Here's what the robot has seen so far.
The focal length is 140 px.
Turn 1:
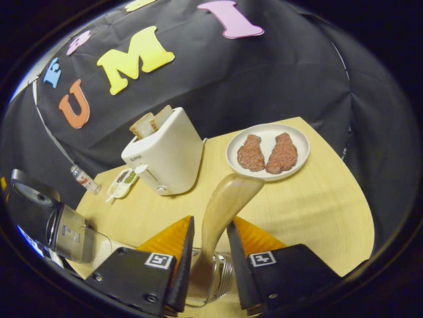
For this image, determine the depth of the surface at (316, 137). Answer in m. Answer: about 0.295 m
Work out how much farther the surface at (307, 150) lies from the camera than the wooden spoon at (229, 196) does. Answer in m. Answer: about 0.158 m
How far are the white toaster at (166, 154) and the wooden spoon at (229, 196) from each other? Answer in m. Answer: about 0.208 m
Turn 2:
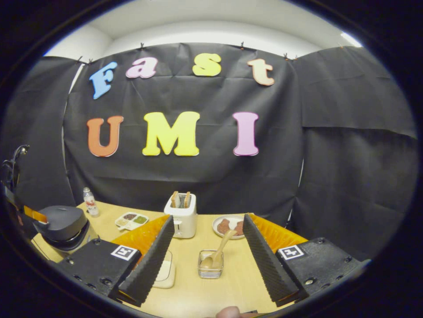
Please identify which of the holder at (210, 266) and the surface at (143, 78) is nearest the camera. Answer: the holder at (210, 266)
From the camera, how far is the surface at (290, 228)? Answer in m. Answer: about 0.920 m
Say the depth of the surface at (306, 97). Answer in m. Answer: about 0.819 m
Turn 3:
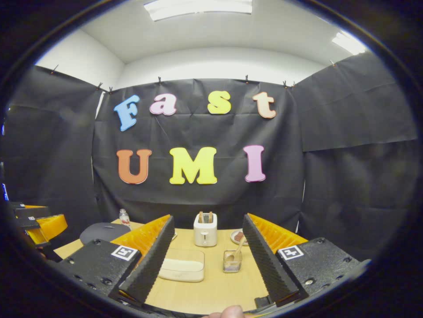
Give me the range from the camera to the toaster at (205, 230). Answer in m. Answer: about 0.650 m
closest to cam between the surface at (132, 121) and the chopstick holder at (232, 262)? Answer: the chopstick holder at (232, 262)
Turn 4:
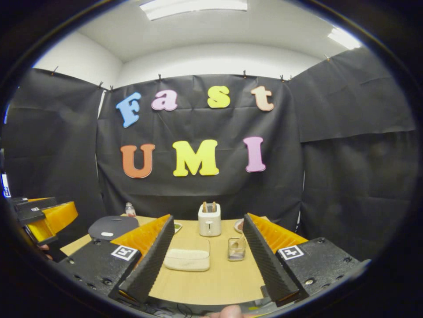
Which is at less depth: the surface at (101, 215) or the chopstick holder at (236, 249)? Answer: the chopstick holder at (236, 249)
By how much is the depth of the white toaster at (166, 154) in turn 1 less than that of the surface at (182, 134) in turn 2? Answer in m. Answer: 0.593 m
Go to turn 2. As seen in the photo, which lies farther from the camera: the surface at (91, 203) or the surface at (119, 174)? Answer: the surface at (119, 174)
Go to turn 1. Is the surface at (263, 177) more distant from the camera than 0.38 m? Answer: no
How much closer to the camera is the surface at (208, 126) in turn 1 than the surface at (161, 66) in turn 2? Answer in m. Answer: 0.188 m
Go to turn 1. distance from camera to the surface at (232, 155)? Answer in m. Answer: about 0.351 m
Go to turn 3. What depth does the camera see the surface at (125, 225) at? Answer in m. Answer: about 0.512 m
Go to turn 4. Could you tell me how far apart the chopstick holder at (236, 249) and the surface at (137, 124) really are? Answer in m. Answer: about 1.250 m
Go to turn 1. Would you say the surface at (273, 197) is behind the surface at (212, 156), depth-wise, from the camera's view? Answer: no
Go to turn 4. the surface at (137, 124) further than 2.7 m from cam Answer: no
